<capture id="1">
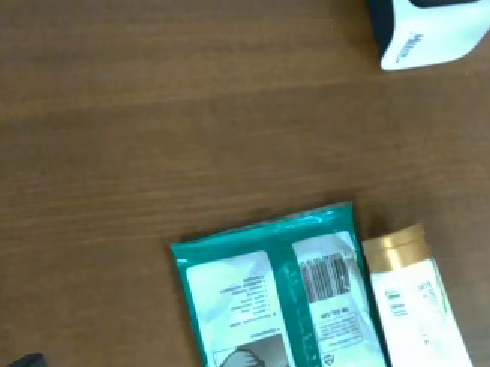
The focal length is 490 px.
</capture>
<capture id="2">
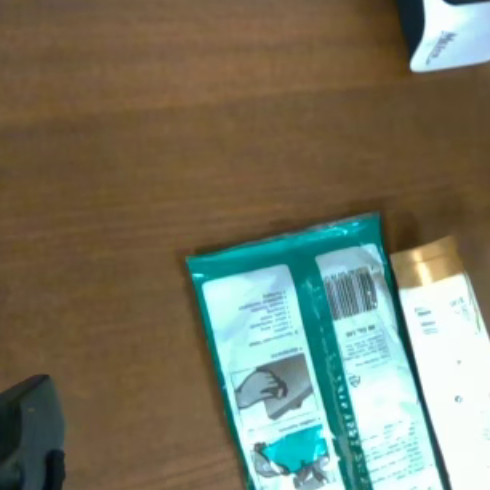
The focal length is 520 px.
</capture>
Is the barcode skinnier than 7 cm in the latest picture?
Yes.
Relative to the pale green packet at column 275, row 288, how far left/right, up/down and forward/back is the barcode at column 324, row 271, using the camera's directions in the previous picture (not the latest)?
Right 3.7 cm, then up 1.1 cm, then forward 1.1 cm.
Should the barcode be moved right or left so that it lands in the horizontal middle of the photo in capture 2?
Left.
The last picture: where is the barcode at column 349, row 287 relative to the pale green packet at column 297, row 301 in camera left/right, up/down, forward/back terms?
Right 3.7 cm, then up 0.9 cm, then forward 1.1 cm.
